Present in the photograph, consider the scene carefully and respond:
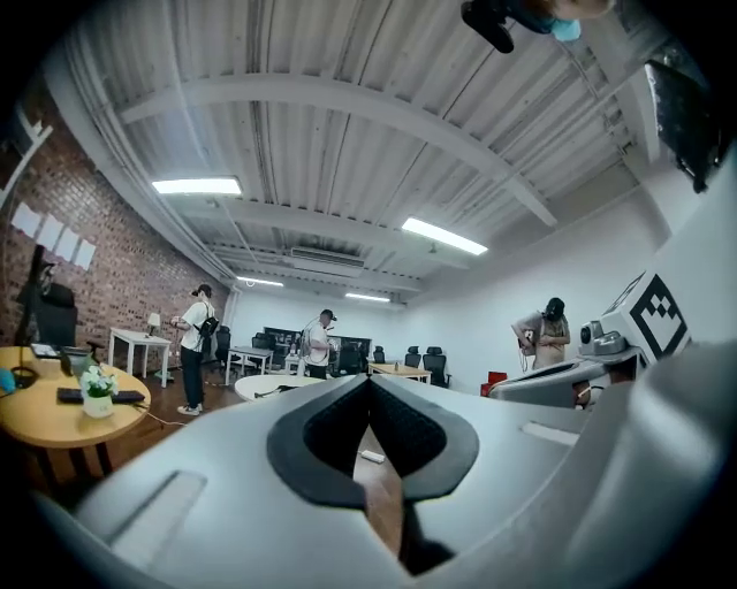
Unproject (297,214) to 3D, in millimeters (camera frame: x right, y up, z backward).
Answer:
(-1038, 1143, -2311)

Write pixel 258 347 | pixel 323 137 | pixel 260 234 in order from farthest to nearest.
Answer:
1. pixel 258 347
2. pixel 260 234
3. pixel 323 137

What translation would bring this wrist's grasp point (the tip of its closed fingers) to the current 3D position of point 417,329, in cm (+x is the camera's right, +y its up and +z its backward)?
(139.0, -101.4, -475.2)

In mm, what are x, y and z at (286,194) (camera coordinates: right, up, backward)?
(-1141, 1353, -2088)

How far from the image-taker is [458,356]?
3293 millimetres

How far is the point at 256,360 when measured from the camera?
421.3 centimetres

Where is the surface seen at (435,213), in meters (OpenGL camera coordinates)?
(0.964, 1.148, -2.295)

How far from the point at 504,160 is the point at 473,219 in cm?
103.6

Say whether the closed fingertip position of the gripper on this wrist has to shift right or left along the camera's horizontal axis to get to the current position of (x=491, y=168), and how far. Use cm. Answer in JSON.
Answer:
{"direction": "right", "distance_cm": 111.8}

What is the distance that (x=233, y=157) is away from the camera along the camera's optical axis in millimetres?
1397

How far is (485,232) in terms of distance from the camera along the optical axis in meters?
2.54

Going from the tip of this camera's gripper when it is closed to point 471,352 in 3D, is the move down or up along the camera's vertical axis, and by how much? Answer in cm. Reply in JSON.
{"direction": "down", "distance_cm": 112.2}

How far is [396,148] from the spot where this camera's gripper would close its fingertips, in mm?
2037

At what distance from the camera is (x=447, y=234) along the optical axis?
1784 millimetres

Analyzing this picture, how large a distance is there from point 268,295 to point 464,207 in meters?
5.48

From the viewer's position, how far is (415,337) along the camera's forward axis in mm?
4890

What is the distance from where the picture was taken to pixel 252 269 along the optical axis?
15.339 ft

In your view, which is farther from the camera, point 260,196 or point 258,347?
point 258,347

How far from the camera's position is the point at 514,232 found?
2285mm

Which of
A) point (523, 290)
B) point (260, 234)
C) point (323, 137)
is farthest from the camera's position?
point (260, 234)

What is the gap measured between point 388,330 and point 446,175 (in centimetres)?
473.2

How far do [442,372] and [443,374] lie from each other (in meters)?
0.08

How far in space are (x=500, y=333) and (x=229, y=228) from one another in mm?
5250

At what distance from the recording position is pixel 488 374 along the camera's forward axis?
2.49m

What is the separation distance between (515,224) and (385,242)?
215.5cm

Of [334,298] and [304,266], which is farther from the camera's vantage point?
[334,298]
